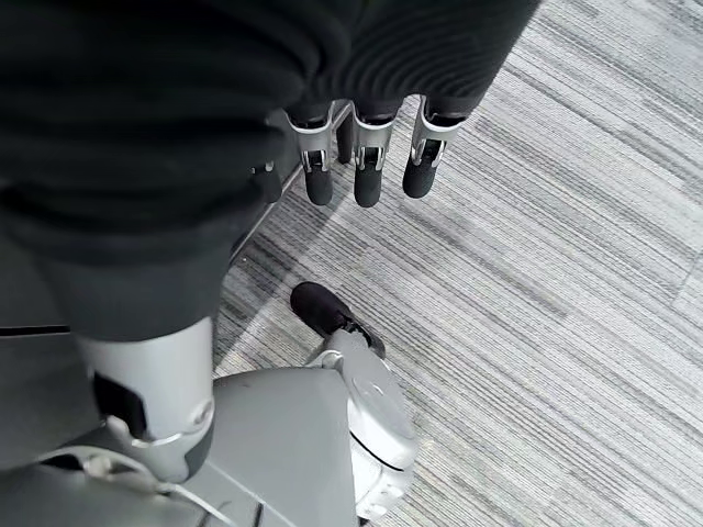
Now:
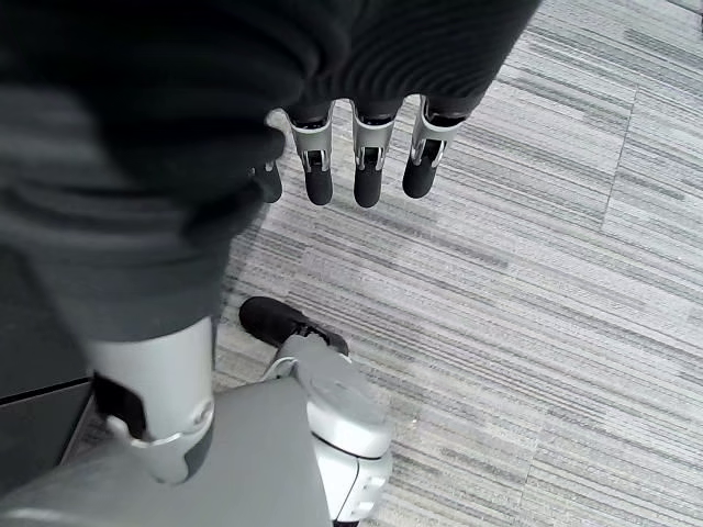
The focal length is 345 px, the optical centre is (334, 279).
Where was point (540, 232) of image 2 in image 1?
[608, 291]
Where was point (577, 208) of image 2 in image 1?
[652, 276]
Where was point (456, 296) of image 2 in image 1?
[504, 333]
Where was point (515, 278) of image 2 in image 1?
[570, 331]
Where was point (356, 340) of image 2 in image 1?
[394, 348]
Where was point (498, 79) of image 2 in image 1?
[602, 128]
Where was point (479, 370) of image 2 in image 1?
[509, 411]
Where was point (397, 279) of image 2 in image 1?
[448, 300]
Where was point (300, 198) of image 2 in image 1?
hidden
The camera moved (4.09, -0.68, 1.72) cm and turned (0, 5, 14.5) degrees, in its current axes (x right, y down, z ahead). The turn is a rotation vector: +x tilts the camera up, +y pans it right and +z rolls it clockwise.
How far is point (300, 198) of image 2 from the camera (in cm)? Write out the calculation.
Match in image 1: hidden, so can't triangulate
Depth ≈ 62.1 cm
